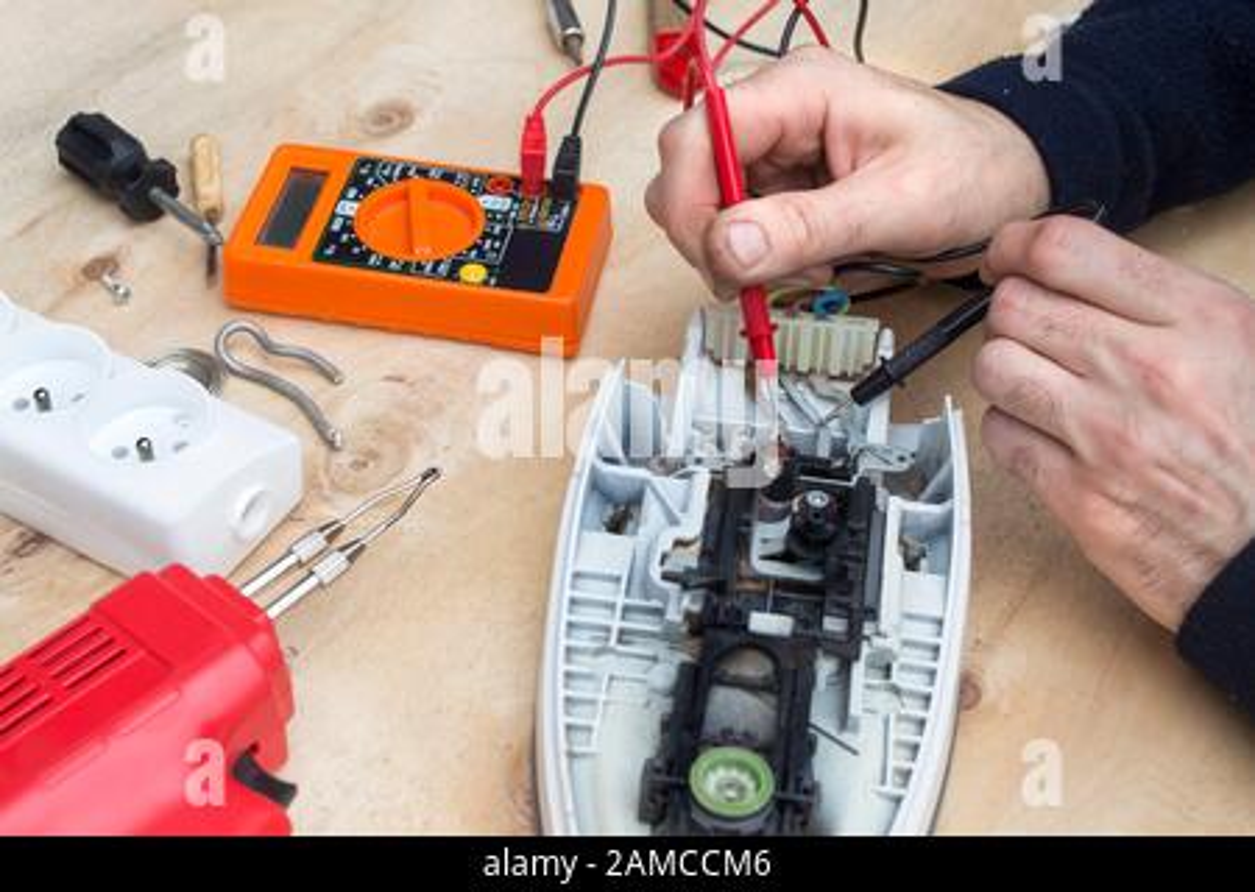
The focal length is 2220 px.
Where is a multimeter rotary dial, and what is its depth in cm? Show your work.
Position in the image: (419, 221)
Endpoints: (355, 224), (483, 218)
Apparent size = √((483 - 355)² + (224 - 218)²) = 128 px
Real size ≈ 4.3 cm
Depth = focal length · real size / apparent size = 2220 · 4.3 / 128 = 74.6 cm
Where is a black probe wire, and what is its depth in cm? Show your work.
Position in the image: (952, 321)
Endpoints: (854, 402), (1097, 202)
Apparent size = √((1097 - 854)² + (402 - 202)²) = 315 px
Real size ≈ 9.4 cm
Depth = focal length · real size / apparent size = 2220 · 9.4 / 315 = 66.2 cm
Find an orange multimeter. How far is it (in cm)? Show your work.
Position in the image: (419, 249)
Endpoints: (235, 229), (601, 271)
Apparent size = √((601 - 235)² + (271 - 229)²) = 368 px
Real size ≈ 12.0 cm
Depth = focal length · real size / apparent size = 2220 · 12.0 / 368 = 72.4 cm
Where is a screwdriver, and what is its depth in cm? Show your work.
Position in the image: (126, 174)
Endpoints: (65, 126), (224, 243)
Apparent size = √((224 - 65)² + (243 - 126)²) = 197 px
Real size ≈ 6.7 cm
Depth = focal length · real size / apparent size = 2220 · 6.7 / 197 = 75.5 cm
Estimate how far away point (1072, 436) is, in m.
0.647
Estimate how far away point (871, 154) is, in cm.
69.9
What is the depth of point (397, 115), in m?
0.802
